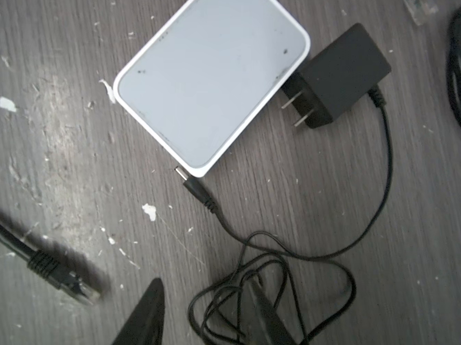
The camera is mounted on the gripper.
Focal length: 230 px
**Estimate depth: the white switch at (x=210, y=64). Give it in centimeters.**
approx. 13.2 centimeters

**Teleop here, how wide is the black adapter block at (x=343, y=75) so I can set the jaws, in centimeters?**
approx. 3.4 centimeters

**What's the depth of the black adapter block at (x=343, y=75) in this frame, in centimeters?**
approx. 13.4 centimeters

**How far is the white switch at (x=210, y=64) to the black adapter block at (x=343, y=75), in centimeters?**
approx. 7.7 centimeters

